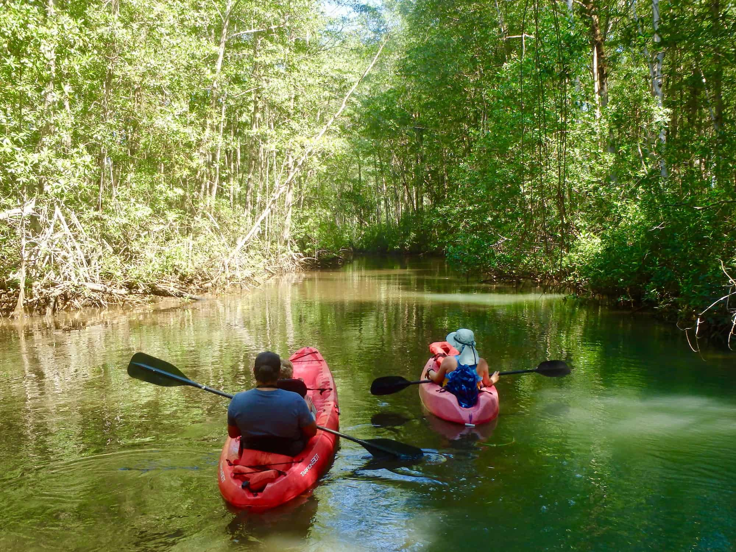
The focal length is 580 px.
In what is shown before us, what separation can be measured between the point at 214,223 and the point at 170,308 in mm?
4104

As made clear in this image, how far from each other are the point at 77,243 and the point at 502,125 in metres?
11.7

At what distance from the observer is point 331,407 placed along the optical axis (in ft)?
18.9

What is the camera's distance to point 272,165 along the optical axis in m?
28.1

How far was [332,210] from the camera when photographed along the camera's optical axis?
3950 centimetres

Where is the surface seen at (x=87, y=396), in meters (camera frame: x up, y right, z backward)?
(-1.52, -3.54, -7.29)

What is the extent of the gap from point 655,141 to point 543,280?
15.4 ft

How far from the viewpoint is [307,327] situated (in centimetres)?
1223

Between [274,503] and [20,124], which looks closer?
[274,503]

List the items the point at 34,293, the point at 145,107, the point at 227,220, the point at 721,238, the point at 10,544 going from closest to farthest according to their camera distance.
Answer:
the point at 10,544 < the point at 721,238 < the point at 34,293 < the point at 145,107 < the point at 227,220

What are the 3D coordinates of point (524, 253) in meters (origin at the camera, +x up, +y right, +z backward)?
(0.62, 4.36, -16.08)

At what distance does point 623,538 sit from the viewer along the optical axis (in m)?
3.98

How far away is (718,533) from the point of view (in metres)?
3.99

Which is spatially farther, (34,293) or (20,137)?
(34,293)

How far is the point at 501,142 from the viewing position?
1669cm

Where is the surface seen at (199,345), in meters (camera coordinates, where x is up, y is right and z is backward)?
(-1.24, -3.00, -10.26)

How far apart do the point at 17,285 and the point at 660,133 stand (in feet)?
48.2

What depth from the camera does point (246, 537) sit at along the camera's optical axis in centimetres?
400

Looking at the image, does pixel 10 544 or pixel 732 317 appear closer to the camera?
pixel 10 544

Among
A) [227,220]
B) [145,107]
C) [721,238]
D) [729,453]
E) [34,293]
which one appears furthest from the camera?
[227,220]

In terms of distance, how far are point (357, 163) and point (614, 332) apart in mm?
30375

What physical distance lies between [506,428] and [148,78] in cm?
1252

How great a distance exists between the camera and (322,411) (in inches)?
221
